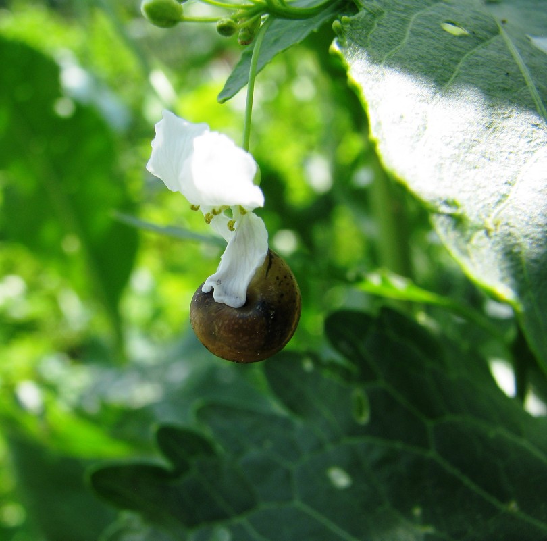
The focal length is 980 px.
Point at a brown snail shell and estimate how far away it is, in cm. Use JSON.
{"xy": [250, 317], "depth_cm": 10.0}
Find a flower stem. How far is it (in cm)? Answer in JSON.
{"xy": [252, 80], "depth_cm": 10.1}
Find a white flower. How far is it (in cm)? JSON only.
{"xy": [215, 197], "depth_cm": 9.8}
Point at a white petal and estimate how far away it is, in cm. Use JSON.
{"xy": [239, 261], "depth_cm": 10.4}
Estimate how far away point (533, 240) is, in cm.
9.0
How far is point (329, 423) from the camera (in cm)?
14.6
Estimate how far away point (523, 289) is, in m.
0.091
